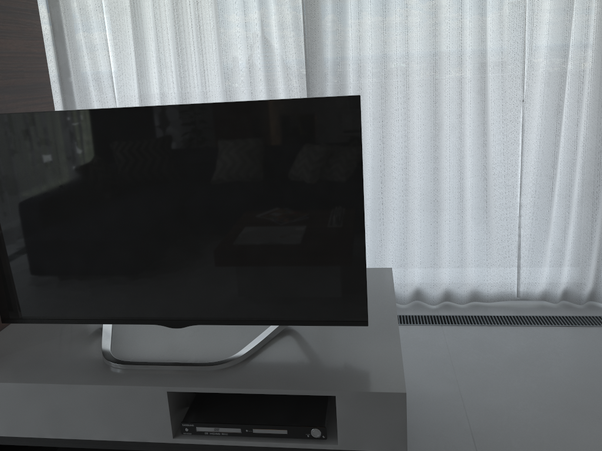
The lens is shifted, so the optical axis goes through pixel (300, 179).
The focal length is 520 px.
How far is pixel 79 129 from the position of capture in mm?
1567

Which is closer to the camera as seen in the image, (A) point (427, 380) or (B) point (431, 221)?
(A) point (427, 380)

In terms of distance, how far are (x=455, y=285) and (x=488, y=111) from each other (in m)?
0.98

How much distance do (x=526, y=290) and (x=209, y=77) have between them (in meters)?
2.11

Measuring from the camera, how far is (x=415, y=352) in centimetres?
249

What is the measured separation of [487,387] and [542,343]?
0.49m

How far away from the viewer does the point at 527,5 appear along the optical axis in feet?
8.37

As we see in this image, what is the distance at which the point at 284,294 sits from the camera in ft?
5.26

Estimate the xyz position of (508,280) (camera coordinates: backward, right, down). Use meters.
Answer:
(-2.87, 1.15, 0.56)

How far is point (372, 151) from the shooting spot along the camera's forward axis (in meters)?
2.83

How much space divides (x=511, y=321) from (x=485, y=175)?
0.78 meters

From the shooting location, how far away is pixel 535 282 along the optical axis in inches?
112

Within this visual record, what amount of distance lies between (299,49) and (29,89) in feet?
4.32

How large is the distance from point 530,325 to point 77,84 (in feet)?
9.06

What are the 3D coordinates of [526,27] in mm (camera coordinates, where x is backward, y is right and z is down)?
(-2571, 1116, -753)

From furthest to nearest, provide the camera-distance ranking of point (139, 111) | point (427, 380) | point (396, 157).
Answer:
1. point (396, 157)
2. point (427, 380)
3. point (139, 111)

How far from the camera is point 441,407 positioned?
2.09m

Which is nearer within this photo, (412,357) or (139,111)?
(139,111)

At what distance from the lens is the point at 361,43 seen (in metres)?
2.68

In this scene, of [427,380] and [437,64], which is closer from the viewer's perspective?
[427,380]

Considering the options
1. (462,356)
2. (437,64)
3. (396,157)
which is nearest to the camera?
(462,356)

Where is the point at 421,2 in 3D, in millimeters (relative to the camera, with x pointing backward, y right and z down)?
(-2640, 611, -899)

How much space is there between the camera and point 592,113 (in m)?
2.64
